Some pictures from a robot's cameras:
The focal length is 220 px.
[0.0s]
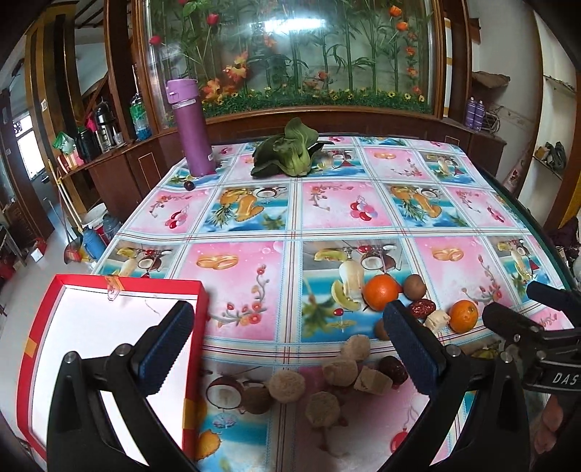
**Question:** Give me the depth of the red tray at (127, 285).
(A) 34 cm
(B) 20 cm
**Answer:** (B) 20 cm

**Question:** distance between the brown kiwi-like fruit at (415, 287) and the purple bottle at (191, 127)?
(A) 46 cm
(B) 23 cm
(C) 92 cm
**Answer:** (A) 46 cm

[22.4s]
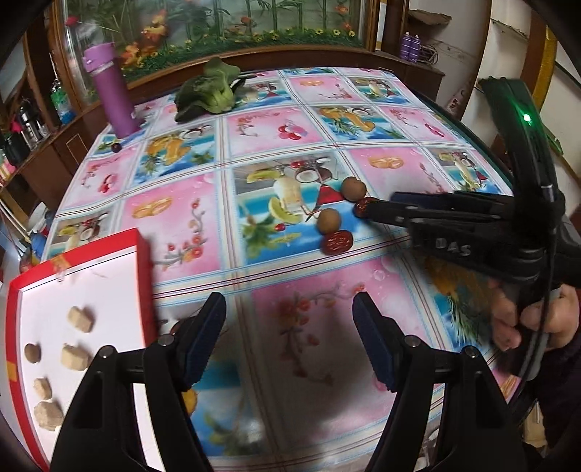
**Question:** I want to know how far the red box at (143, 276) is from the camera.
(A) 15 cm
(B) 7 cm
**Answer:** (A) 15 cm

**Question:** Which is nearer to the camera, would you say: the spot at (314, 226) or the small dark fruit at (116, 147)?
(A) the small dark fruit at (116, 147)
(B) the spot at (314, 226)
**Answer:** (B) the spot at (314, 226)

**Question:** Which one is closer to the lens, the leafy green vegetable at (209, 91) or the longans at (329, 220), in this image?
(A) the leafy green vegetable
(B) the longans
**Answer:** (B) the longans

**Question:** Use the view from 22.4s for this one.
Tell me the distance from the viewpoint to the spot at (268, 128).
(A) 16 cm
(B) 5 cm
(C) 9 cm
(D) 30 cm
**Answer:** (D) 30 cm

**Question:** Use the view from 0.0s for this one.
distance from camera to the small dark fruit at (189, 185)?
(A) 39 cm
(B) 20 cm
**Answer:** (A) 39 cm

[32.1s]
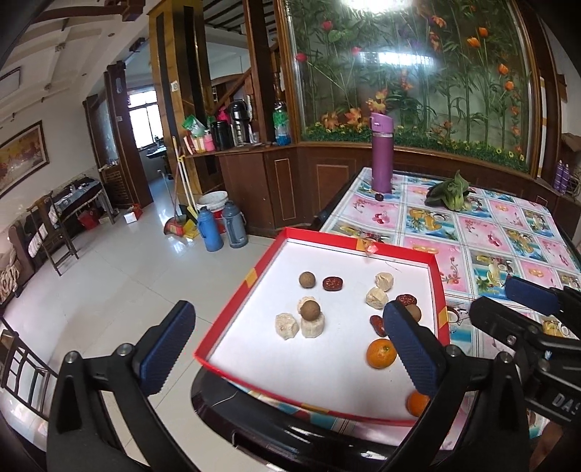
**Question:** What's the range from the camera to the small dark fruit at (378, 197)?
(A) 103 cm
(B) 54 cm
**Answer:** (B) 54 cm

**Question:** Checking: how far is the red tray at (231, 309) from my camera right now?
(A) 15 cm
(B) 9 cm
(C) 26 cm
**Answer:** (C) 26 cm

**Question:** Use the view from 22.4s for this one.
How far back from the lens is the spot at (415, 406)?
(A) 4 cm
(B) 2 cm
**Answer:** (A) 4 cm

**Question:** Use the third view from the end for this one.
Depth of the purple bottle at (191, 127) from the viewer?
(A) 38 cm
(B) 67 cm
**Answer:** (A) 38 cm

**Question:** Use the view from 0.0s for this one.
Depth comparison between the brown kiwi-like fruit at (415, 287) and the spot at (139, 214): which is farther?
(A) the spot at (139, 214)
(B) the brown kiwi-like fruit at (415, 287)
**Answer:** (A) the spot at (139, 214)

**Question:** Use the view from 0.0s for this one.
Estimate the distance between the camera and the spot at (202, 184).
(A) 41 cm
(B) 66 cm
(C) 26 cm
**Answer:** (A) 41 cm

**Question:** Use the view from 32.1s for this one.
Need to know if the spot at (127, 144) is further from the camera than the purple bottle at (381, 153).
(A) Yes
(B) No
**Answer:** (A) Yes

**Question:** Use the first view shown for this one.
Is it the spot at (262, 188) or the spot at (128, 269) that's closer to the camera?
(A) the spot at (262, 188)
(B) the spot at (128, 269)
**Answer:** (B) the spot at (128, 269)

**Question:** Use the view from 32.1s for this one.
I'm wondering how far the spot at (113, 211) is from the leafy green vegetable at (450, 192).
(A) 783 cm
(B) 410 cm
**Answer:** (B) 410 cm

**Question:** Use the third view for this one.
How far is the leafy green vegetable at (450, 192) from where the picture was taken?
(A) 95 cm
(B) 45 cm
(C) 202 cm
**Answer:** (B) 45 cm

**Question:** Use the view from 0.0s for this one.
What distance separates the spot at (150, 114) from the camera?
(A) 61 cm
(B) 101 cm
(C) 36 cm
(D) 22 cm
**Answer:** (B) 101 cm

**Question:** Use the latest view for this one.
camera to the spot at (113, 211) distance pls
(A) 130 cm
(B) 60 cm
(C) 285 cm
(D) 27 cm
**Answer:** (C) 285 cm

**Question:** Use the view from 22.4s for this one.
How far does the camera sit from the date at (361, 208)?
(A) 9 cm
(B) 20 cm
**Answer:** (B) 20 cm

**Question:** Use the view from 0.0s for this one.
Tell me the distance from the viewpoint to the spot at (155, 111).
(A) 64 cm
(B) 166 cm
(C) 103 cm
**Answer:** (C) 103 cm

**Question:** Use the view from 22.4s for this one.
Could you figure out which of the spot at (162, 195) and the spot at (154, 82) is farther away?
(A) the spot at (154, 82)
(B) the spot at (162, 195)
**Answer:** (A) the spot at (154, 82)

